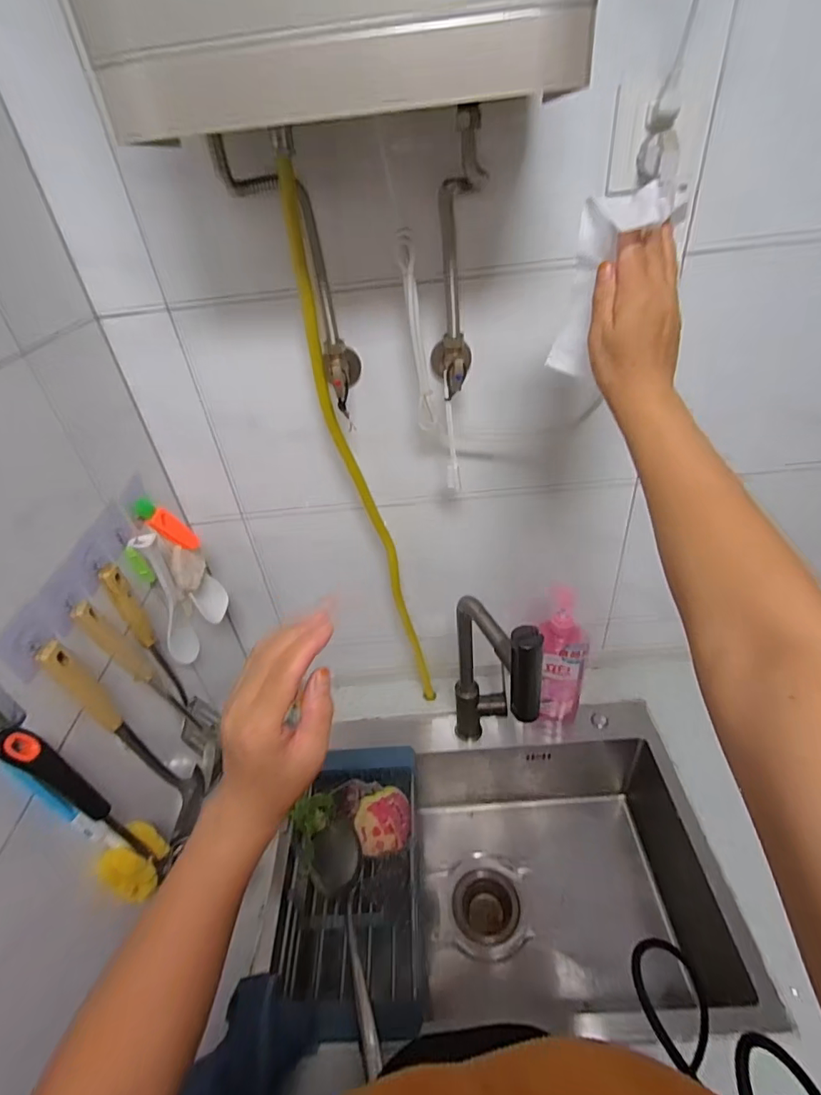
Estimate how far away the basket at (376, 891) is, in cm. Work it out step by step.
Edge pixels: (335, 750), (353, 1041)
True size ≈ 45.4 cm
Size in the image = √((353 − 335)² + (1041 − 750)²) = 292 px
Focal length ≈ 500 px
Distance = focal length × true size / size in the image = 500 × 45.4 / 292 = 77.7 cm
